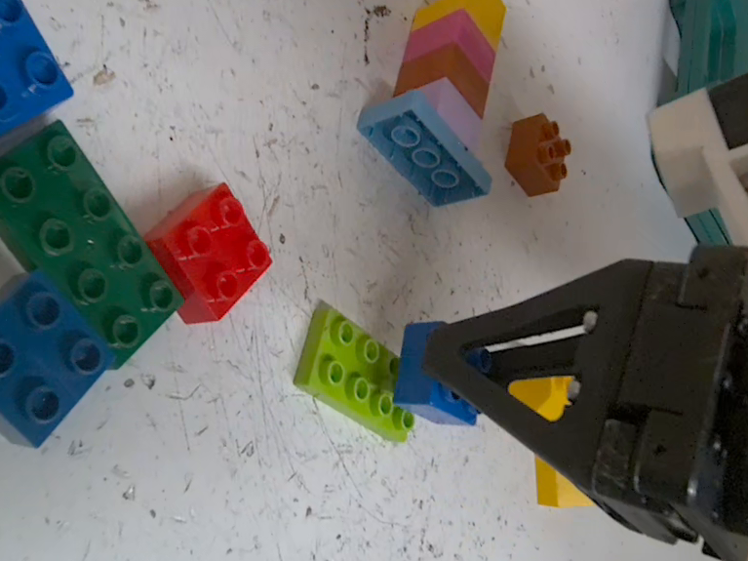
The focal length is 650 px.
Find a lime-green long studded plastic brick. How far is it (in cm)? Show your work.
Pixel: (346, 366)
Opposite edges: (339, 411), (380, 343)
Apparent size = sqrt((380 - 339)^2 + (411 - 343)^2) = 79 px
Real size: about 3.2 cm
Distance from the camera = focal length * real size / apparent size = 650 * 3.2 / 79 = 26.3 cm
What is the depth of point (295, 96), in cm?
26.6
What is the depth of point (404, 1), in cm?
32.3
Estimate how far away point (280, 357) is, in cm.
25.0
